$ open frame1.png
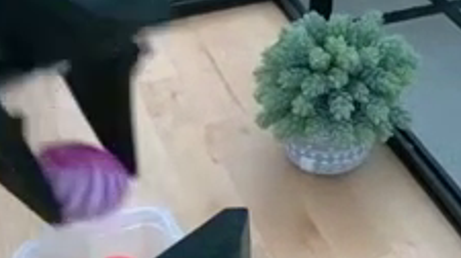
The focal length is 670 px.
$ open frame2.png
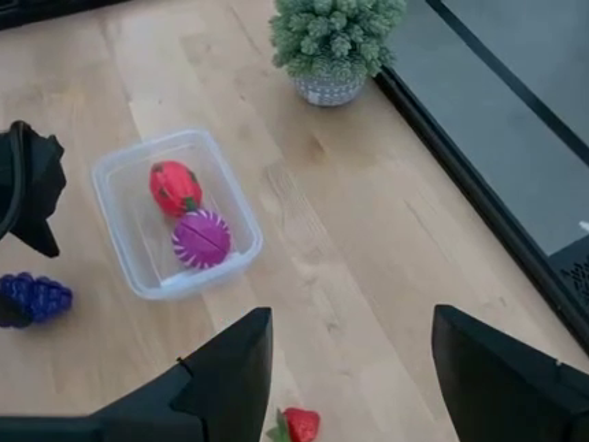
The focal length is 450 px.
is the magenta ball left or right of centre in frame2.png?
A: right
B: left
B: left
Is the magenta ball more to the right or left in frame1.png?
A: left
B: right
A: left
